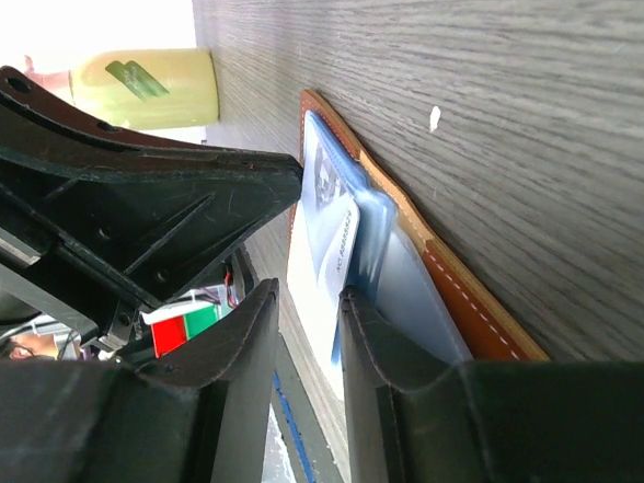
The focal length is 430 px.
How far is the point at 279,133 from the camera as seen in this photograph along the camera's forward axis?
0.760 ft

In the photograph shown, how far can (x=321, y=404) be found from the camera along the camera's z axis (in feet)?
0.769

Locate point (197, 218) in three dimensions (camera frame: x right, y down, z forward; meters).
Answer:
(-0.050, -0.009, 0.173)

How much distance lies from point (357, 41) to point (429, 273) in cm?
7.4

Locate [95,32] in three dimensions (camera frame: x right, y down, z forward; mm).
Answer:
(-319, -295, 592)

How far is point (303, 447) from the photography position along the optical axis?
293 millimetres

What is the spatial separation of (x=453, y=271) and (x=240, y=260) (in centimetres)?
35.2

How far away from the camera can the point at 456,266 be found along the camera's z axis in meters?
0.096

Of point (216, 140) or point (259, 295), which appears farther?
point (216, 140)

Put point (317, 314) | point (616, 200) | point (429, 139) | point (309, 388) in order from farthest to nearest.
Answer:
point (309, 388), point (317, 314), point (429, 139), point (616, 200)

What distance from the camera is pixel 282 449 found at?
36.5cm

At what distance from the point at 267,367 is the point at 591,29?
100 millimetres

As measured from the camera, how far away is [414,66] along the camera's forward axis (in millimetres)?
103

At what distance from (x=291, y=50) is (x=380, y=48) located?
0.283ft

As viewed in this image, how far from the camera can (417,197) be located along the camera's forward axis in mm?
110

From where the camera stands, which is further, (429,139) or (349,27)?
(349,27)

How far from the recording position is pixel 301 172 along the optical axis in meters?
0.176

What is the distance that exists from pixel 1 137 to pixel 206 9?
370 millimetres

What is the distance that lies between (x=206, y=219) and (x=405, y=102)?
9.8cm

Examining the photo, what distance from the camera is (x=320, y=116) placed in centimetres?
15.9

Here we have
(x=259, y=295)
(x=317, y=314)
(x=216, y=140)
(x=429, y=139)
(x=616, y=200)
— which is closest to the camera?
(x=616, y=200)

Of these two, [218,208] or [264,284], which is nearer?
[264,284]

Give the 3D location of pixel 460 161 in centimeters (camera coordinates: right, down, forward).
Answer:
(3.0, -1.7, 9.2)
